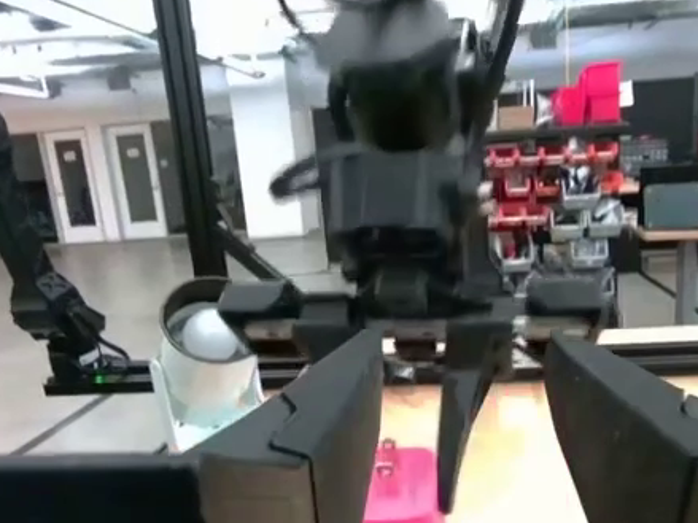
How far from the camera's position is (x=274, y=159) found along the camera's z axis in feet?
17.309

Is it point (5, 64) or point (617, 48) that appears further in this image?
point (5, 64)

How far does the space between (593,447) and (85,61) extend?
6.158 m

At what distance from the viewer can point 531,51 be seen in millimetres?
4563

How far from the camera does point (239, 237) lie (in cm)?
70.2

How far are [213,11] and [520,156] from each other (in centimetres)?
371.3

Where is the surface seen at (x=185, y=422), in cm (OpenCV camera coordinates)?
(-17.5, 17.5, 58.4)

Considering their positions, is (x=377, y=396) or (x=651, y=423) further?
(x=377, y=396)

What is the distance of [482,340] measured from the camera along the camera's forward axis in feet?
0.725

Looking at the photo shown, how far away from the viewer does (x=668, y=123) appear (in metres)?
4.206

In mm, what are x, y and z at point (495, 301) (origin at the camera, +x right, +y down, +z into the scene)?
(71, 19, 241)

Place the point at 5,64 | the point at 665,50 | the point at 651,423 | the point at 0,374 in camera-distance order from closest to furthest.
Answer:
1. the point at 651,423
2. the point at 0,374
3. the point at 665,50
4. the point at 5,64

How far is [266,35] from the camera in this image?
5079 millimetres

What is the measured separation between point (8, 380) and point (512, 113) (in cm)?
321.6

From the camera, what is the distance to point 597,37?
14.579 feet

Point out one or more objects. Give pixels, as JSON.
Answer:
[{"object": "red block", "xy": [409, 495]}]

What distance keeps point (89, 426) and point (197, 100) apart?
2454mm

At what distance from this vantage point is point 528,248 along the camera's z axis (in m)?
2.292
